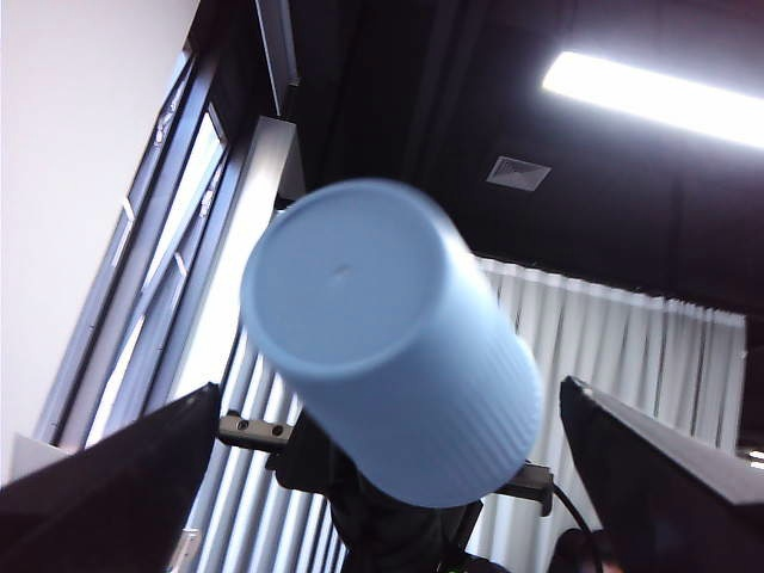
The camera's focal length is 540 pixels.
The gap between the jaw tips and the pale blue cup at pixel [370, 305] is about 0.03 m.
